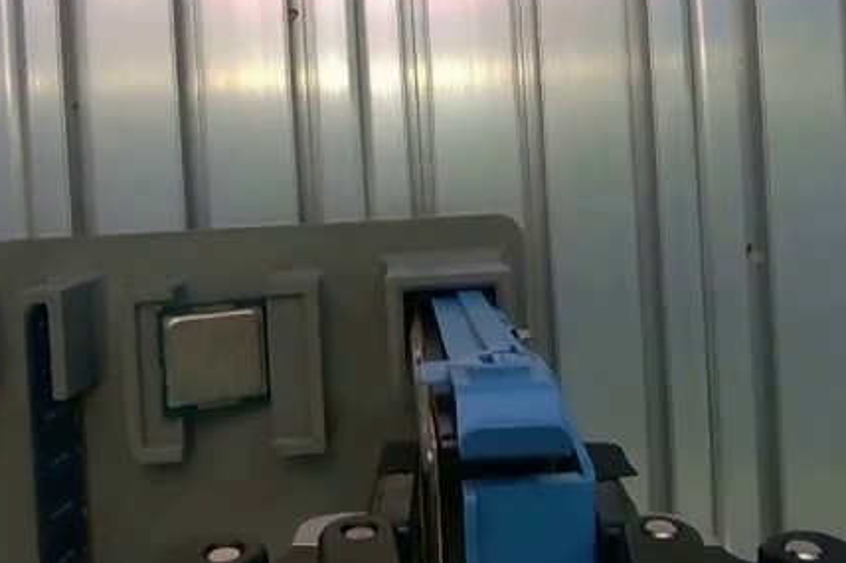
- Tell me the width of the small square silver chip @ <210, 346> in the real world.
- 3.3 centimetres
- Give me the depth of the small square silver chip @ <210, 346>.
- 25.8 centimetres
